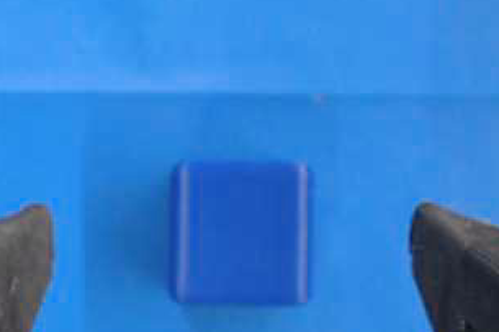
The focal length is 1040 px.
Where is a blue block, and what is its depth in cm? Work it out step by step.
Pixel: (239, 233)
Edges: (238, 161), (238, 305)
Span in pixels = 305 - 161 = 144 px
Real span ≈ 4.1 cm
Distance = focal length * real span / span in pixels = 1040 * 4.1 / 144 = 29.6 cm
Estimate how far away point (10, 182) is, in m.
0.338
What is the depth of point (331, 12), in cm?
34.1
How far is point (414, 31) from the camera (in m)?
0.341
